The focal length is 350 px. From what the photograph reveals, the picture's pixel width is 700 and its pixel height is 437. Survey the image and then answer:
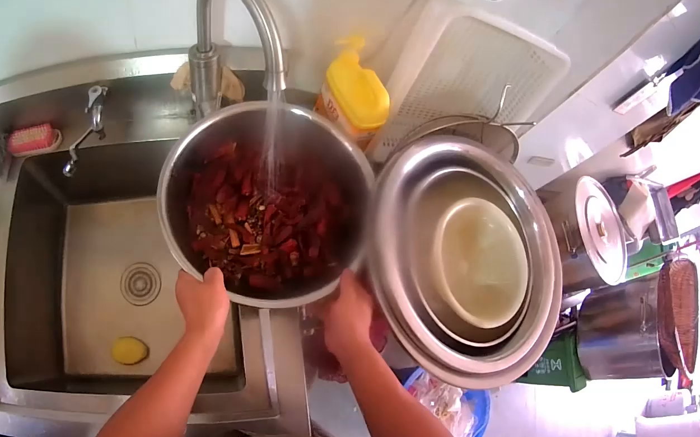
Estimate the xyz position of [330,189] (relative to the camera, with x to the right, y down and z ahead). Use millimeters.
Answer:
(-35, -51, 612)

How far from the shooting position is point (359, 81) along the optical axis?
0.541 meters

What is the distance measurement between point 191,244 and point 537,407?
2.167 metres

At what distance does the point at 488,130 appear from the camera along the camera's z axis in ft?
2.416

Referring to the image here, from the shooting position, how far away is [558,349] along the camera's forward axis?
1402 millimetres

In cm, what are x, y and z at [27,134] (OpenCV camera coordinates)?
(-64.2, -20.2, 45.9)

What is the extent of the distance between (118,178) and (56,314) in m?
0.488

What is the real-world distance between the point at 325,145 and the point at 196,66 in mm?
257

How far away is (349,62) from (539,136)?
132.0 centimetres

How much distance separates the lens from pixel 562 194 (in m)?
1.286

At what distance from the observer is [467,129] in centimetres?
71.5

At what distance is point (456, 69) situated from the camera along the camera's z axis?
2.385 ft

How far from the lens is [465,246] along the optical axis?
69.3 cm

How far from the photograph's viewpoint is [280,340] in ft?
1.860

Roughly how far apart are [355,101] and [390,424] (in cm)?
49.0

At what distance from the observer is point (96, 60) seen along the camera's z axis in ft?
1.477

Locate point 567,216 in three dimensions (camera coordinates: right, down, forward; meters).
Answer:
(0.893, -0.033, 1.204)

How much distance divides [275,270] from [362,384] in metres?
0.234
